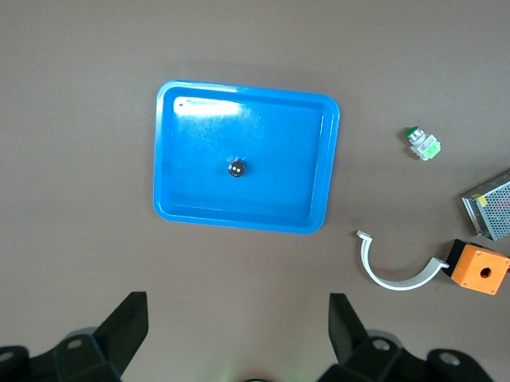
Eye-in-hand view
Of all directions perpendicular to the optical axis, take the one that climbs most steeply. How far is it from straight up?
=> 79 deg.
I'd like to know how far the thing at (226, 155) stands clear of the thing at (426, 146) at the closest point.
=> 13.1 cm.
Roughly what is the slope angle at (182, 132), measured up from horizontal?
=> 0 deg.
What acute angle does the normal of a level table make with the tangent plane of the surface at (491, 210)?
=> 87 deg.
